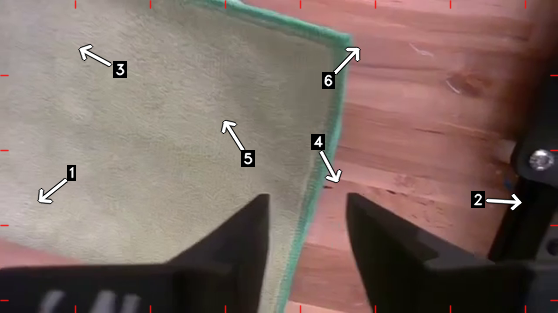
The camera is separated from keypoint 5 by 160mm.
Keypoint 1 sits 178mm from the camera.
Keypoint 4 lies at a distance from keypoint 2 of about 102mm.
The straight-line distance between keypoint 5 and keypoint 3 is 90mm.
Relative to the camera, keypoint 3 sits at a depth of 155mm.
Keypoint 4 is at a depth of 165mm.
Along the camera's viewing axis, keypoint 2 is 156mm out.
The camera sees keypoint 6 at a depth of 148mm.
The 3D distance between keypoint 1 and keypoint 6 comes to 213mm.
